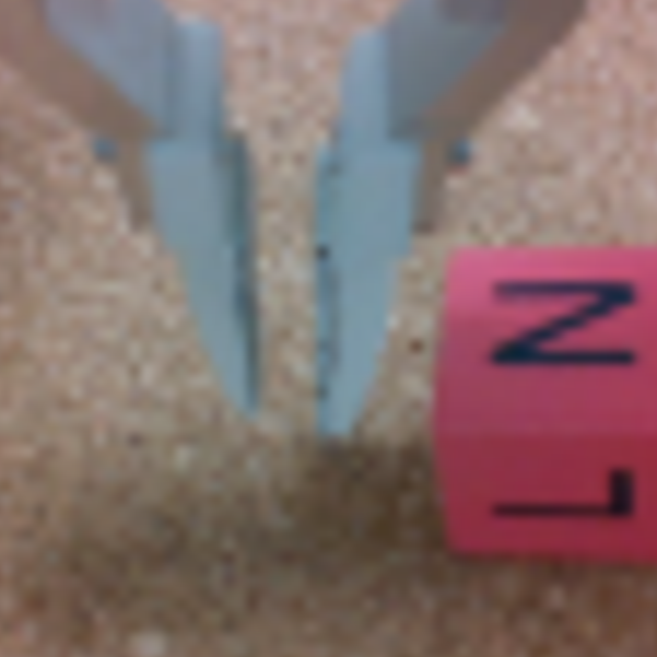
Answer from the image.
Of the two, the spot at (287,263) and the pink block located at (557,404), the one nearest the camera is the pink block located at (557,404).
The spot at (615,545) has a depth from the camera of 18.3 centimeters.
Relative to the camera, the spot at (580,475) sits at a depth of 17.0 centimeters.
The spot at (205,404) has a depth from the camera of 21.9 centimeters.
